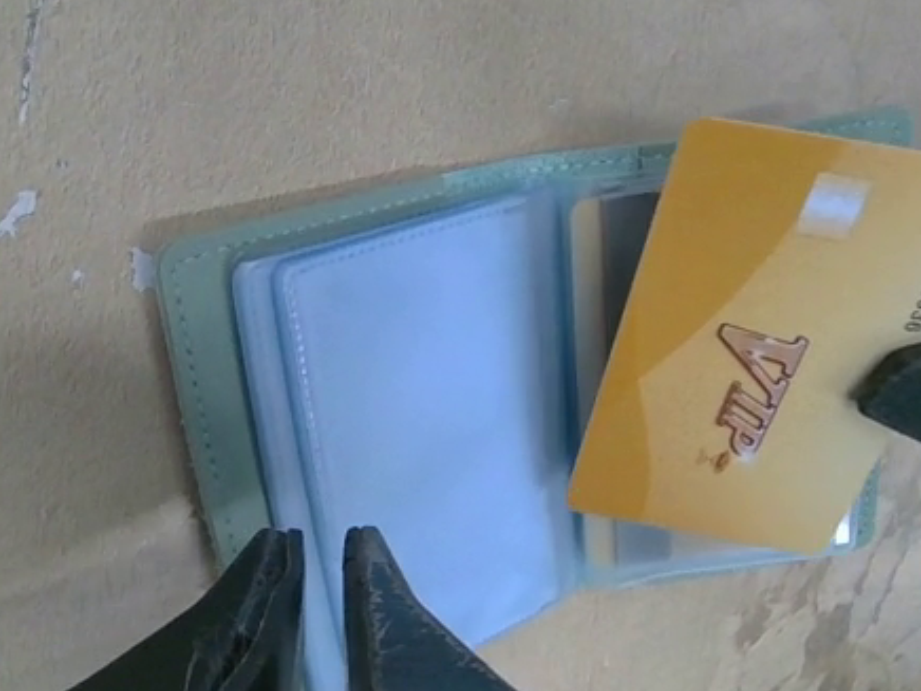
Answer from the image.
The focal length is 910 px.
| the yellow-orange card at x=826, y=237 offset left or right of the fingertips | right: 8.4 cm |
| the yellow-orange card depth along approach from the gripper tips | 3.9 cm |
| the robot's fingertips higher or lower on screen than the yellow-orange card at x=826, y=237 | lower |
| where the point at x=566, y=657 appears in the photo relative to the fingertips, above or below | below |
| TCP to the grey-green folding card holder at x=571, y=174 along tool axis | 7.5 cm |
